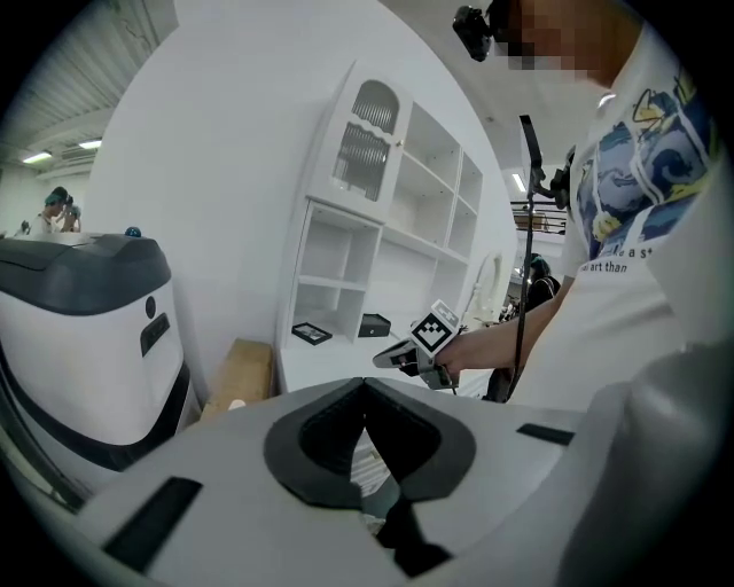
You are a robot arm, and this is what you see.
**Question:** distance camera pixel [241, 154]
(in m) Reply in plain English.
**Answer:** From the lens, pixel [241, 154] is about 0.512 m away.

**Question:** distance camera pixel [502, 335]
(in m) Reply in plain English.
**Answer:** From the lens, pixel [502, 335] is about 0.248 m away.

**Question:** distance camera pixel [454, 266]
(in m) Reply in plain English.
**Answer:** From the lens, pixel [454, 266] is about 1.073 m away.

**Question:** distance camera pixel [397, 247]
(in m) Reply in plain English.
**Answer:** From the lens, pixel [397, 247] is about 0.970 m away.

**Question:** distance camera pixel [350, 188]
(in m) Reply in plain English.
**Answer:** From the lens, pixel [350, 188] is about 0.540 m away.

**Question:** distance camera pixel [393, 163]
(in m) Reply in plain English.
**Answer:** From the lens, pixel [393, 163] is about 0.558 m away.

